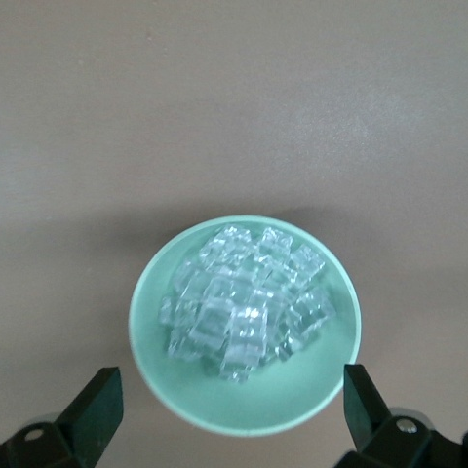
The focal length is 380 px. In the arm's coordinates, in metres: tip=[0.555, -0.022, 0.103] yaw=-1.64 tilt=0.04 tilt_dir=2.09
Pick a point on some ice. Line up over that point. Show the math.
Ice: at (242, 302)
Spot straight below the gripper: (245, 303)
Gap right in the image ≈ -0.002 m
Gap up in the image ≈ 0.000 m
Image right, in the arm's axes = (cos(yaw), sin(yaw)) = (cos(-1.64), sin(-1.64)) = (-0.069, -0.998)
Image up, in the arm's axes = (-sin(yaw), cos(yaw)) = (0.998, -0.069)
Move = gap right · image right + gap up · image up = -0.002 · (-0.069, -0.998) + 0.000 · (0.998, -0.069) = (0.000, 0.002) m
Target = tip + move = (0.555, -0.022) + (0.000, 0.002) = (0.555, -0.020) m
Distance to move = √(0.000² + 0.002²) = 0.002 m
Lined up before moving (within 0.02 m)? 0.002 < 0.02, so yes
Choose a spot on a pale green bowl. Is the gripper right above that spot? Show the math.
Pale green bowl: at (236, 415)
Spot straight below the gripper: (245, 303)
Gap right in the image ≈ -0.005 m
Gap up in the image ≈ -0.070 m
Image right, in the arm's axes = (cos(yaw), sin(yaw)) = (cos(-1.64), sin(-1.64)) = (-0.069, -0.998)
Image up, in the arm's axes = (-sin(yaw), cos(yaw)) = (0.998, -0.069)
Move = gap right · image right + gap up · image up = -0.005 · (-0.069, -0.998) + (-0.070) · (0.998, -0.069) = (-0.070, 0.010) m
Target = tip + move = (0.555, -0.022) + (-0.070, 0.010) = (0.485, -0.012) m
Distance to move = √((-0.070)² + 0.010²) = 0.071 m
Lined up (within 0.02 m)? 0.071 ≥ 0.02, so no
